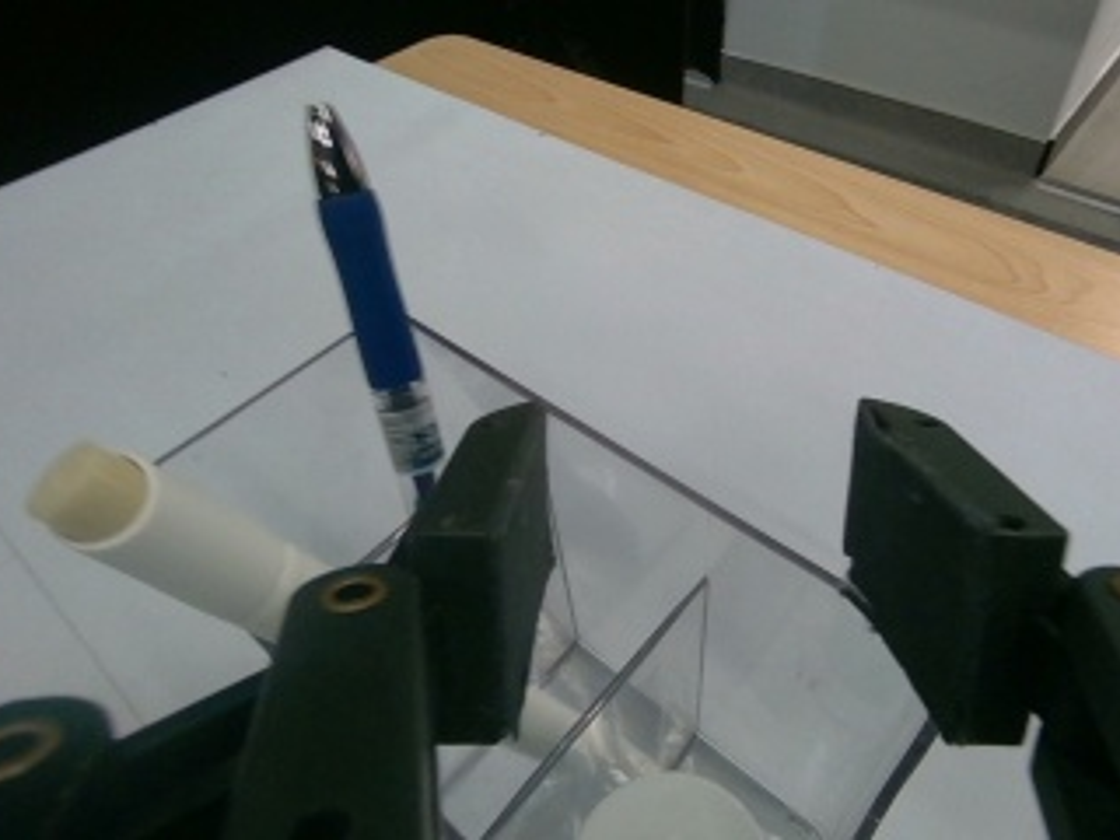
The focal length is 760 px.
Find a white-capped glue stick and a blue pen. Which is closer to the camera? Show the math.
White-capped glue stick: at (110, 502), depth ≈ 8.6 cm
Blue pen: at (348, 201), depth ≈ 13.9 cm
Depths: 8.6 < 13.9
Closer to the camera: white-capped glue stick
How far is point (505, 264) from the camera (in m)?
0.337
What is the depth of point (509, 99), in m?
0.486
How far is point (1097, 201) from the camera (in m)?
1.407
